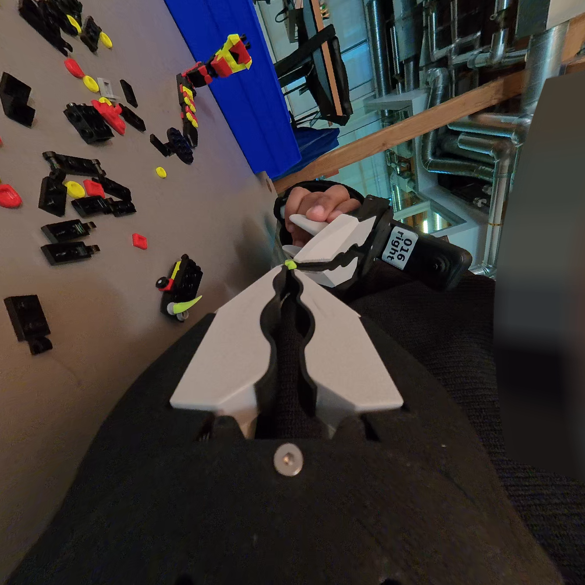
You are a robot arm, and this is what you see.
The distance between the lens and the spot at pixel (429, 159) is 361 cm.
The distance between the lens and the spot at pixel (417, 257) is 25 cm.
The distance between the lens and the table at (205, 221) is 25 cm.
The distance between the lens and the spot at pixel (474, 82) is 299 cm.
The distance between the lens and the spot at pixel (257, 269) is 35 cm.
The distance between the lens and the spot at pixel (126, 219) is 15 cm.
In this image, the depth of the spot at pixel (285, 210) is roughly 26 cm.
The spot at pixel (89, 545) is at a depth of 4 cm.
